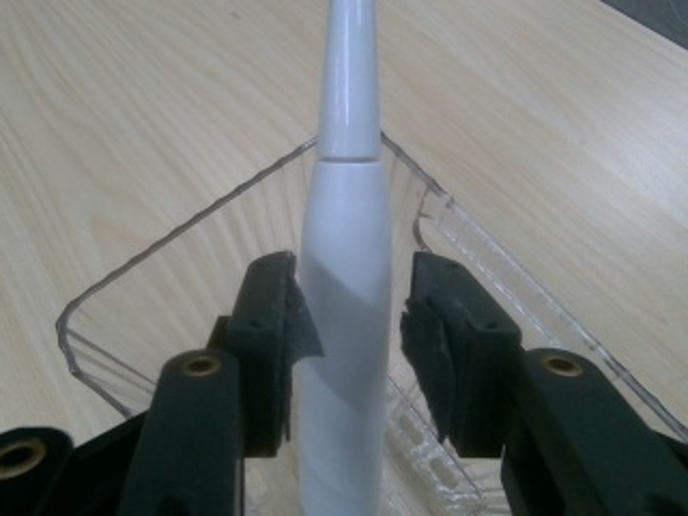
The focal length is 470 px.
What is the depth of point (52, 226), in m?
0.24
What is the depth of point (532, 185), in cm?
24.8
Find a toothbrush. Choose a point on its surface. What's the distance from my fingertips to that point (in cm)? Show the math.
Where the fingertips would meet: pixel (345, 285), depth ≈ 11.2 cm
Toothbrush: pixel (345, 252), depth ≈ 8.5 cm
Forward = object depth − fingertip depth = 8.5 − 11.2 = -2.7 cm
Right of the fingertips ≈ -0.2 cm
Down from the fingertips ≈ -0.7 cm
Distance = √(forward² + right² + down²) = √((-2.7)² + (-0.2)² + (-0.7)²) = 2.8 cm
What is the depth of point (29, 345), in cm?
21.4
